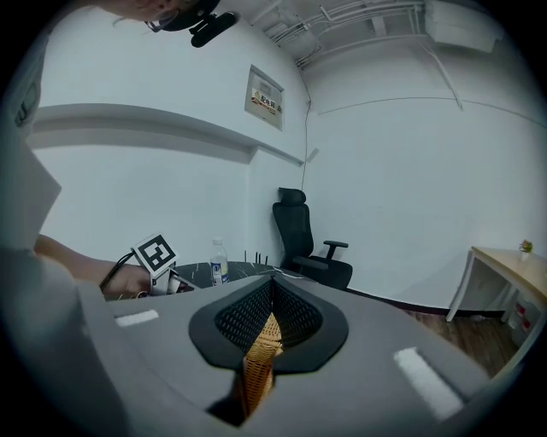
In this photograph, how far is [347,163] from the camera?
113.3 centimetres

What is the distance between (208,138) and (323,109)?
4.322 feet

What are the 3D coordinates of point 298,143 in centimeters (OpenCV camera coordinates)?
(24.9, -72.2, 122.9)

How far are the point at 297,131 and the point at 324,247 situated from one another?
129.5 centimetres

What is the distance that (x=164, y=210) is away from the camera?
0.609m

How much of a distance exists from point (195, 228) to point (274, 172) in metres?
0.768

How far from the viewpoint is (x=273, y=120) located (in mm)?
998

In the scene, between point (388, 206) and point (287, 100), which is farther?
point (287, 100)

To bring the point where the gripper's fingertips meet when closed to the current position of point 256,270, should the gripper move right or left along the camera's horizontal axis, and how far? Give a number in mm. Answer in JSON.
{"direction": "left", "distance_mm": 68}

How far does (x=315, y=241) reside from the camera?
4.658ft

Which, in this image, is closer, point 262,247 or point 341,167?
point 262,247

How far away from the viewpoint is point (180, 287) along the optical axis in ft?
0.628

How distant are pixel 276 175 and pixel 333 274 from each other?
3.121 feet

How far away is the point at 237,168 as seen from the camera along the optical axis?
0.942 m

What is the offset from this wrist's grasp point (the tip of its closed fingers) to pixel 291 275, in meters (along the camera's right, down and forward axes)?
(0.077, 0.198, 0.384)

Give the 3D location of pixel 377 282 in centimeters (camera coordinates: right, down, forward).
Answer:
(100.3, 68.1, 97.2)

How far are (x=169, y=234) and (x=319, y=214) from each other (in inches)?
52.93

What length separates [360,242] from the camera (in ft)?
3.601

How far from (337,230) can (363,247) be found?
0.317 metres

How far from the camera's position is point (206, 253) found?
823mm

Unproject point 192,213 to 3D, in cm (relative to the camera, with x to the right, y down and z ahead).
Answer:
(-51.7, 0.3, 73.6)

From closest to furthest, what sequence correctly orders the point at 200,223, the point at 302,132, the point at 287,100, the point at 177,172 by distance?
1. the point at 177,172
2. the point at 200,223
3. the point at 287,100
4. the point at 302,132

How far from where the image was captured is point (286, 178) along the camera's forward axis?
122.7 centimetres

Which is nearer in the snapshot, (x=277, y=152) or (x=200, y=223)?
(x=200, y=223)

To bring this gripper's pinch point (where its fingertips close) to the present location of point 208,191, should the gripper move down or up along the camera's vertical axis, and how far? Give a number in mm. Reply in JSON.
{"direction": "up", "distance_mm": 199}

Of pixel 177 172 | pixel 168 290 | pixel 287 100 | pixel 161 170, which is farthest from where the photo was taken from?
pixel 287 100

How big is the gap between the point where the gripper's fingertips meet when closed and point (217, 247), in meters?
0.326
